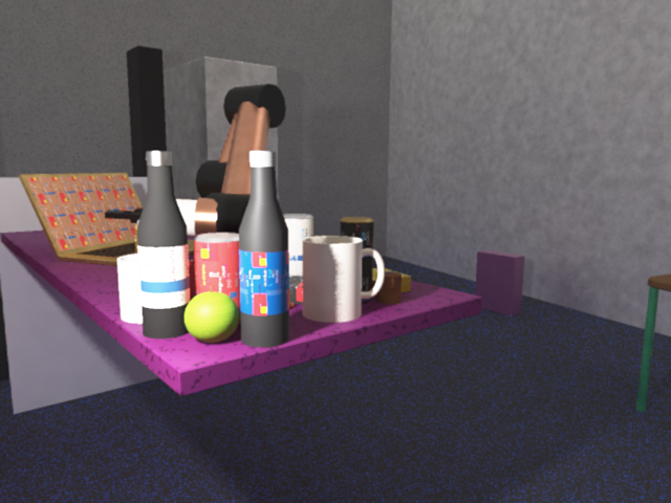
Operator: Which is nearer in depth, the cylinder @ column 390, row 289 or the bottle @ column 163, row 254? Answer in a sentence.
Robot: Depth-wise, of the cylinder @ column 390, row 289 and the bottle @ column 163, row 254, the nearer is the bottle.
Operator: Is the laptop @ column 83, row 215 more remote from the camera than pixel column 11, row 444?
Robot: no
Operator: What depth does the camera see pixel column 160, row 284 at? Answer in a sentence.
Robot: From the lens, pixel column 160, row 284 is about 0.64 meters away.
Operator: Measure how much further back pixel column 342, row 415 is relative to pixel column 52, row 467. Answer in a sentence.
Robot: Pixel column 342, row 415 is farther from the camera than pixel column 52, row 467 by 0.31 meters.
